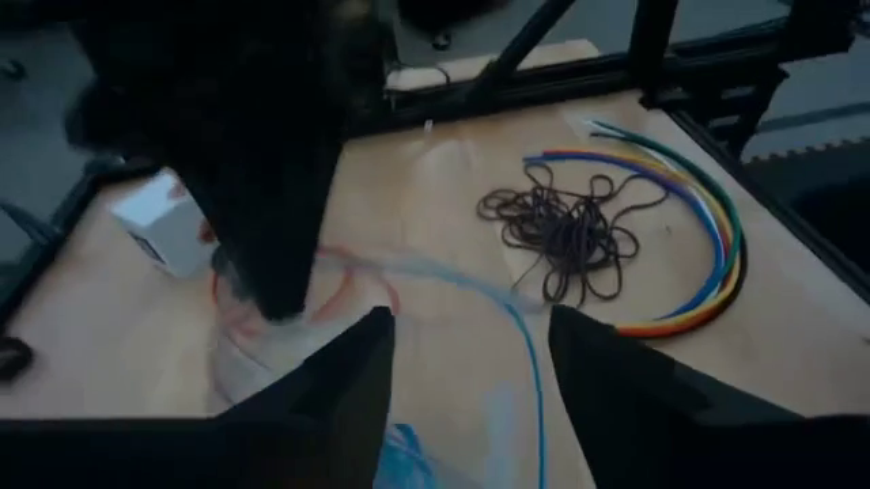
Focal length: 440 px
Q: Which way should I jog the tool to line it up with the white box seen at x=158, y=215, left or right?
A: Left.
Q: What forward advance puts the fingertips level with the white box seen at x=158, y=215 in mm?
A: 278 mm.
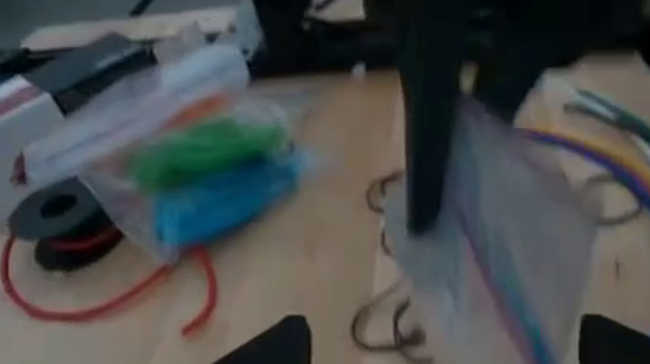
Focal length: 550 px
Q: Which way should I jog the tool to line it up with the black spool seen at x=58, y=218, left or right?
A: Left.
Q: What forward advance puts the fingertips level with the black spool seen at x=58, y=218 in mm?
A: 263 mm.
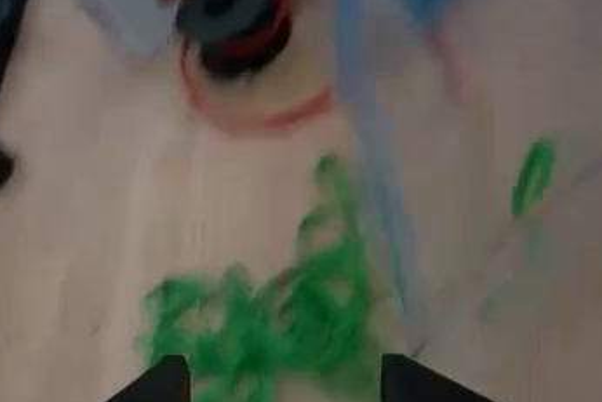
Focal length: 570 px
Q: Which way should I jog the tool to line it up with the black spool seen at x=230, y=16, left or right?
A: Left.
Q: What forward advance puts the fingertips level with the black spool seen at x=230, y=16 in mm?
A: 269 mm.
